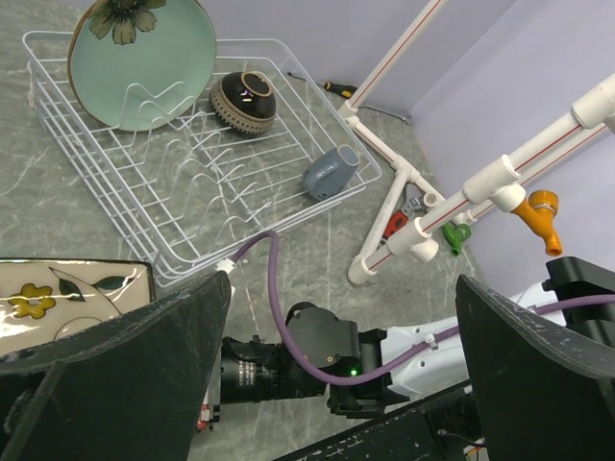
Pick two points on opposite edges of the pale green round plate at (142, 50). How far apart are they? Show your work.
Real size ≈ 19.0 cm
Edges: (68, 65), (213, 65)
Size in pixels = 213 - 68 = 145 px
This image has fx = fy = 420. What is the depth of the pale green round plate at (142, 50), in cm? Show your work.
Distance from the camera = focal length × real size / size in pixels = 420 × 19.0 / 145 = 55.0 cm
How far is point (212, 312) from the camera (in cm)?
13.3
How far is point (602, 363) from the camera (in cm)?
7.2
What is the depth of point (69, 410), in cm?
6.7
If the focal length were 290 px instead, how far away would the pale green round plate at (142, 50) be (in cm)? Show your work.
Distance from the camera = focal length × real size / size in pixels = 290 × 19.0 / 145 = 38.0 cm
